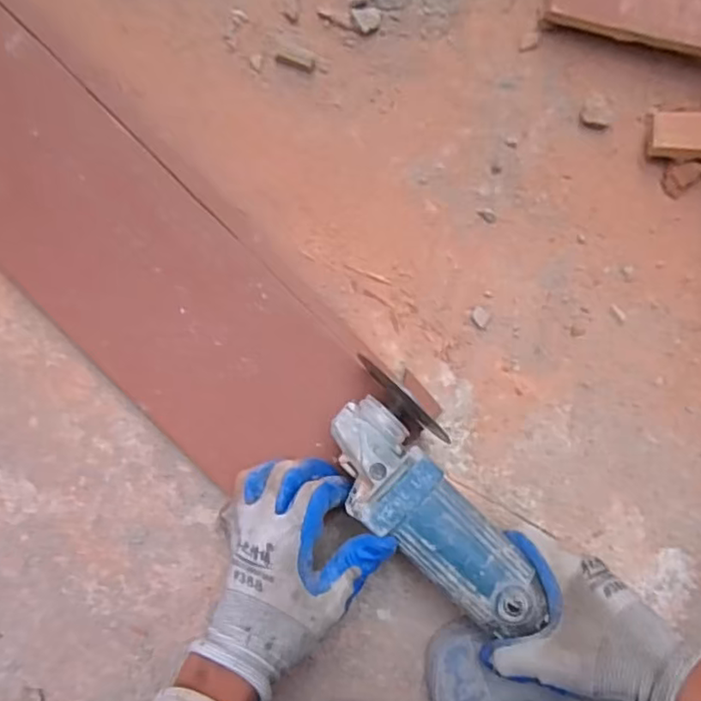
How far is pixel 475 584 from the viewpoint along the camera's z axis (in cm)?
41.6

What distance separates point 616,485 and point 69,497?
432mm

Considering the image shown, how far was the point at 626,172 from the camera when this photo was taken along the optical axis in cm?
52.9

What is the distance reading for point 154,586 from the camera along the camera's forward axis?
488 mm

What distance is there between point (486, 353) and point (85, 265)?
310mm

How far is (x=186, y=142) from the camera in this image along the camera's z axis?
20.35 inches

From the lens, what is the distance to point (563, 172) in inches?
20.79

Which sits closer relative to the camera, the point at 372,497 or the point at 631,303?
the point at 372,497

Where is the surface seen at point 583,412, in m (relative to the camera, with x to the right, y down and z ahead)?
(0.179, 0.054, 0.511)

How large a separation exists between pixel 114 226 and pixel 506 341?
12.02 inches

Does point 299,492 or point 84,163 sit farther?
point 84,163

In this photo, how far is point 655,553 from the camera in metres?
0.500

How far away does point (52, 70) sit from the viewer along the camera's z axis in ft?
1.699

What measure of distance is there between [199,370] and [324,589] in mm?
189

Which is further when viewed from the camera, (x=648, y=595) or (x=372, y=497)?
(x=648, y=595)

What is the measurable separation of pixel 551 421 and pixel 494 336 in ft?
0.260

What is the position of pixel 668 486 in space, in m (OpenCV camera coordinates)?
(0.246, 0.111, 0.504)

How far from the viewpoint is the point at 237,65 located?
531mm

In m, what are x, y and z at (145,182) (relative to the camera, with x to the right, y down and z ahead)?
(-0.152, -0.116, 0.506)

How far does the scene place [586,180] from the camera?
0.528 meters

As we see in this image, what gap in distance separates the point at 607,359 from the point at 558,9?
245mm
